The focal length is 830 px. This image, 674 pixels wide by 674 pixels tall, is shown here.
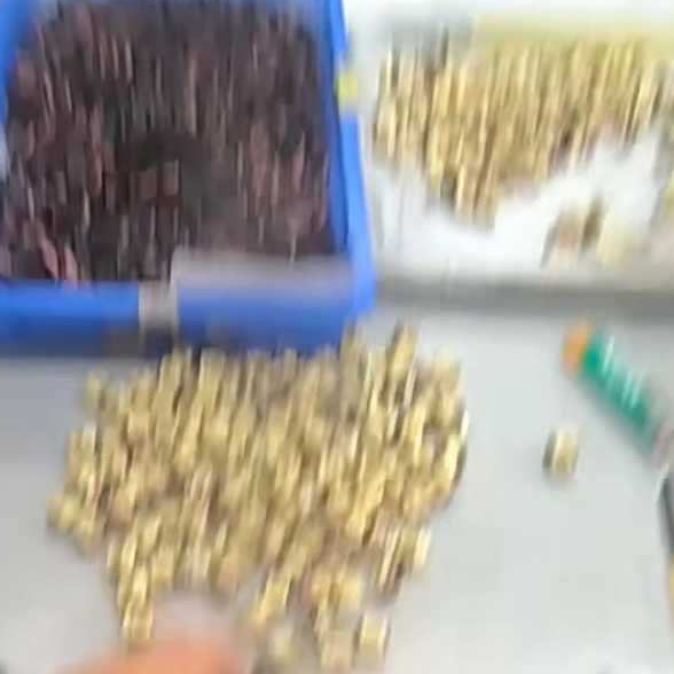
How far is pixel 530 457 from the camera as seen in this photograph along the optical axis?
1.566ft

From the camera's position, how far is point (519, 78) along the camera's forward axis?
63.9 centimetres

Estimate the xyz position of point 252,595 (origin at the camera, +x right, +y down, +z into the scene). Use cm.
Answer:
(-4.2, 12.6, 40.3)

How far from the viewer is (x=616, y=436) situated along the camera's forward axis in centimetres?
49.4

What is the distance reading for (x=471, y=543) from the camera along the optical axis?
1.450 feet

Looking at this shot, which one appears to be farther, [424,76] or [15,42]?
[424,76]

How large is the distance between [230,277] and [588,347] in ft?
0.707

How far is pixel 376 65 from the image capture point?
0.622 meters

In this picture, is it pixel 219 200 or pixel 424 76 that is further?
pixel 424 76

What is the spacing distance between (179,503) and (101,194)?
213 millimetres

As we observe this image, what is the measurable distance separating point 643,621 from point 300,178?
1.020 ft

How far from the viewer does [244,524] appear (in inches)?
16.39

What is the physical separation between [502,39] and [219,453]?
1.337 ft

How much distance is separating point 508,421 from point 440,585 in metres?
0.110

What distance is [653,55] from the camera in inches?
25.90

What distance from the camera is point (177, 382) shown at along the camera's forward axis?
45.7 centimetres

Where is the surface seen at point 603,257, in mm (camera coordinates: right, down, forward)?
(170, -52, 569)

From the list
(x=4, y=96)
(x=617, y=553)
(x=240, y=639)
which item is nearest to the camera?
(x=240, y=639)

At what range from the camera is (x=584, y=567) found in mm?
453

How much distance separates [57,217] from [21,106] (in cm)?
9.7

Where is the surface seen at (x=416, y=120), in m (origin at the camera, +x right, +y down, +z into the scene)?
(0.055, -0.155, 0.606)

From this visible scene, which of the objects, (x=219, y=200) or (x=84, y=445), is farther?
(x=219, y=200)

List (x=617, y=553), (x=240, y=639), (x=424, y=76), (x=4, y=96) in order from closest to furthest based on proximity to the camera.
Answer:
(x=240, y=639), (x=617, y=553), (x=4, y=96), (x=424, y=76)
